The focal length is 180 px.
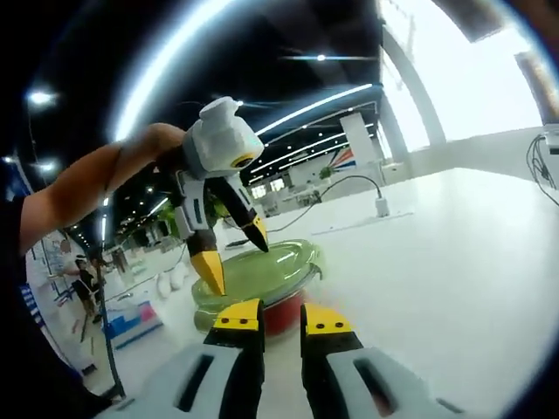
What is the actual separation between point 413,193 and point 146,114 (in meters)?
3.709

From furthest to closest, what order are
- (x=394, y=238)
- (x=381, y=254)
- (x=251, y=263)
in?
(x=394, y=238)
(x=381, y=254)
(x=251, y=263)

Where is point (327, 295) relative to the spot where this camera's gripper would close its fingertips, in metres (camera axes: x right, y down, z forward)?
(0.039, 0.053, 0.101)

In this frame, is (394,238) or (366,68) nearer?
(394,238)

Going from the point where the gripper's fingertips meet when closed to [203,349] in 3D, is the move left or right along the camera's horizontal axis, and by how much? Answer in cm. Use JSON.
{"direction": "left", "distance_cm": 4.4}

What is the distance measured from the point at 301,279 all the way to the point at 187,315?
0.857 feet

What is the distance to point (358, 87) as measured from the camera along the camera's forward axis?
346.0 cm

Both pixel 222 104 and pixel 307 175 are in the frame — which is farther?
pixel 307 175

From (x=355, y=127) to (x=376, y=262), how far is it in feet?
17.810

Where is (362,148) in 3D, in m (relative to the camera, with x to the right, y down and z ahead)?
(2.054, -1.859, 4.658)

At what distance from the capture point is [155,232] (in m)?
4.686

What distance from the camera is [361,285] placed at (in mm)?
221

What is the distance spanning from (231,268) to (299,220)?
0.617 metres

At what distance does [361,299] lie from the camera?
0.631ft

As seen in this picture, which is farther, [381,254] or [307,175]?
[307,175]

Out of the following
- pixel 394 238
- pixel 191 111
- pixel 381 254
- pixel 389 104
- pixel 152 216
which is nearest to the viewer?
pixel 381 254

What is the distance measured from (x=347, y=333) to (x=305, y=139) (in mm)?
5929

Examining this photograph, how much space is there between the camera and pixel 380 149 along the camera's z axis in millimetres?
5339

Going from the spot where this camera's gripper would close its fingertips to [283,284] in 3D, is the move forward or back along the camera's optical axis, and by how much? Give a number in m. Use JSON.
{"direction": "forward", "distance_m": 0.027}

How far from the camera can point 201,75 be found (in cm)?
202.2

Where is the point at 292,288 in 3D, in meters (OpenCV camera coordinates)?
(0.002, 0.065, 0.154)

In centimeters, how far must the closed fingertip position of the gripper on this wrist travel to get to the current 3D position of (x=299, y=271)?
4.3

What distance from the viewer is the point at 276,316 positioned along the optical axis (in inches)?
6.76

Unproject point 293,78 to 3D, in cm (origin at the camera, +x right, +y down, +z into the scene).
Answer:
(6.7, -264.5, 287.8)

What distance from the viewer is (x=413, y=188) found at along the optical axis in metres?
0.648

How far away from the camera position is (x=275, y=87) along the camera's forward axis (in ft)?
9.882

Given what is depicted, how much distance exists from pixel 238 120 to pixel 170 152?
0.089 m
